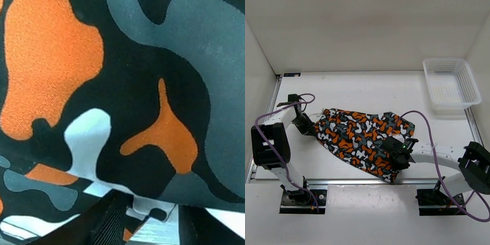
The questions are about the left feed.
From the viewpoint of this photo, the point at (189, 34) is 3.7 inches away.
The distance from the camera to the shorts at (149, 51) is 4.0 inches.
The picture puts the point at (27, 35) at a depth of 3.5 inches.
The point at (177, 188) sits 4.5 inches from the camera.
